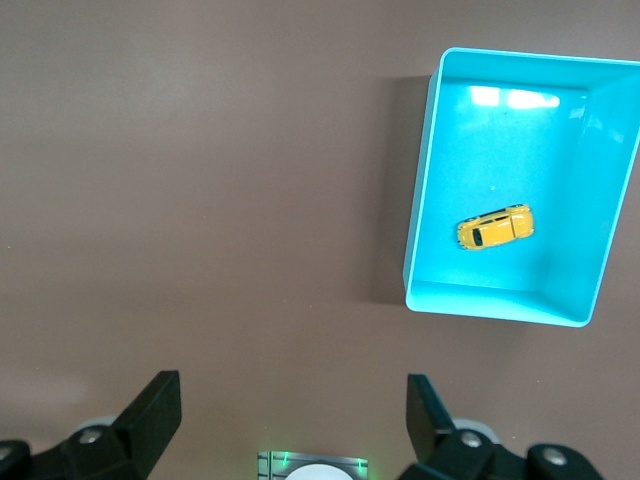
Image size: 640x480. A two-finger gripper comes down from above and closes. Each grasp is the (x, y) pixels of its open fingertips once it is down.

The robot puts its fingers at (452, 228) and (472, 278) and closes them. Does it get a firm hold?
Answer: No

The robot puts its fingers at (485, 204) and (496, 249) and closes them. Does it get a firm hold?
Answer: Yes

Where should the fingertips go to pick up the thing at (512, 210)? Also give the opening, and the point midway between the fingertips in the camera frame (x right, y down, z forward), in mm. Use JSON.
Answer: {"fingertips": [[488, 204], [497, 248]], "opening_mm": 68, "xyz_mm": [251, -22, 568]}

